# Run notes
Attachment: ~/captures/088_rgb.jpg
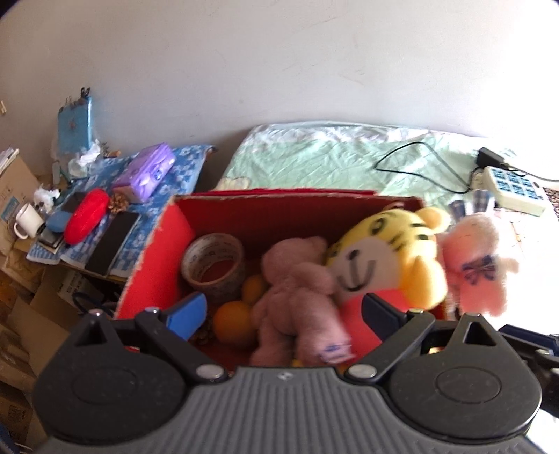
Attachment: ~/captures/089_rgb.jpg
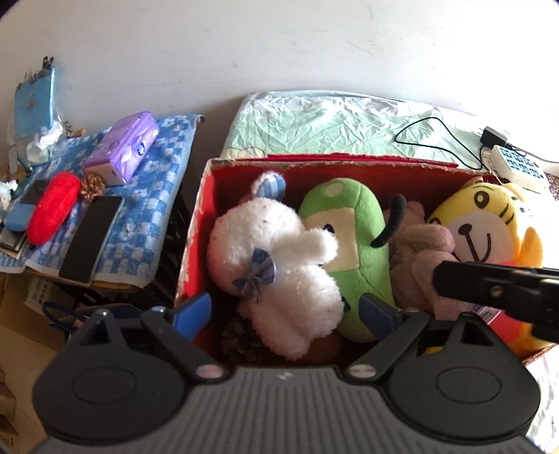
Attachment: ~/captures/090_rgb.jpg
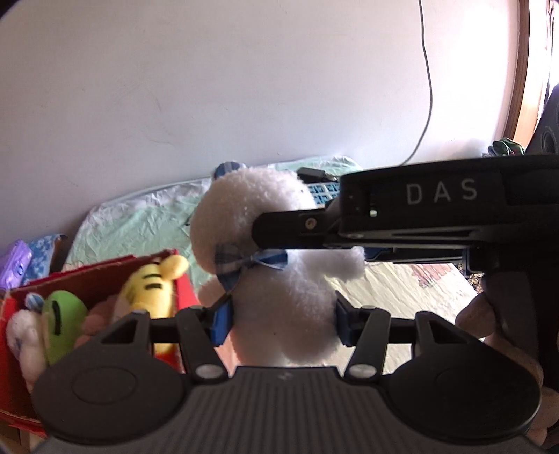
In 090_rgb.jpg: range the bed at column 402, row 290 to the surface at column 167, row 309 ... 34.1 cm
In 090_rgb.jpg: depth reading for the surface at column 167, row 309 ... 20.7 cm
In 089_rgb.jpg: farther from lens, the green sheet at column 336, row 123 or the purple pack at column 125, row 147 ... the green sheet
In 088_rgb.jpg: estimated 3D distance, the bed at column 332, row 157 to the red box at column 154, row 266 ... 42.1 cm
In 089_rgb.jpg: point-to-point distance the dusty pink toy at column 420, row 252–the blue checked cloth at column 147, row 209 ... 37.8 cm
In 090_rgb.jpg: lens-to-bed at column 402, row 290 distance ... 38.2 cm
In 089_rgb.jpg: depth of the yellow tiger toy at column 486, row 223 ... 17.3 cm
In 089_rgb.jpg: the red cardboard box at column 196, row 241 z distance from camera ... 17.5 cm
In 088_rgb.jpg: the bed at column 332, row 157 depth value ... 54.1 cm
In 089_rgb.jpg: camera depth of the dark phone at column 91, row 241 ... 32.7 cm
